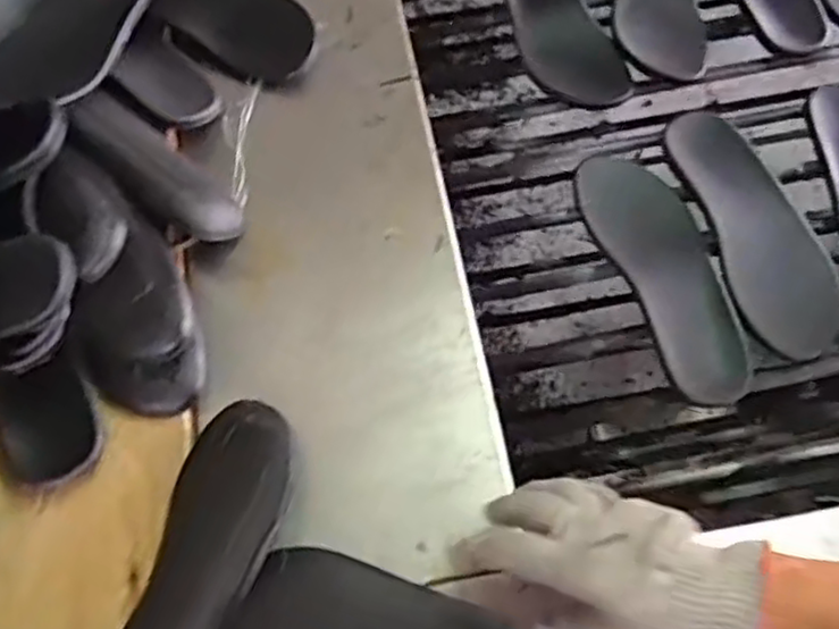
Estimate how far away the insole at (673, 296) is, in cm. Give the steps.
Opposite edges: (601, 155), (736, 403)
Real size ≈ 24.3 cm
Apparent size = √((736 − 601)² + (403 − 155)²) = 282 px
Focal length ≈ 780 px
Depth = focal length × real size ÷ apparent size = 780 × 24.3 ÷ 282 = 67.2 cm
